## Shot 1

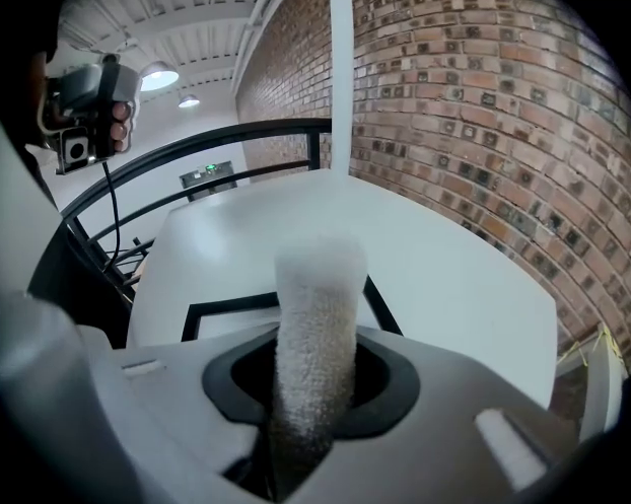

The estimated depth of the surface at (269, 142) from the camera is 188.9 centimetres.
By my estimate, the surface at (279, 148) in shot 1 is 166.4 centimetres from the camera.
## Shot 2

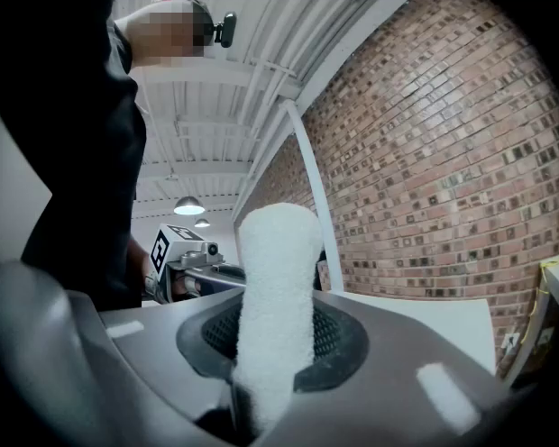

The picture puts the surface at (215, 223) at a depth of 498.5 centimetres.
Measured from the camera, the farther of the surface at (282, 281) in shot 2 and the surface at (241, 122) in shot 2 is the surface at (241, 122) in shot 2.
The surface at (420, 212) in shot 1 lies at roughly 28.9 centimetres from the camera.
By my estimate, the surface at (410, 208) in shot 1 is 30.2 centimetres from the camera.
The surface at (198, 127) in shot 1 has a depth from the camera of 286.5 centimetres.
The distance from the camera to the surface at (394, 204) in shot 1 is 31.5 centimetres.
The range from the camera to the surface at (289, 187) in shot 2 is 165.0 centimetres.
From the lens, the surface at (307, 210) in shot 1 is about 29.1 centimetres away.
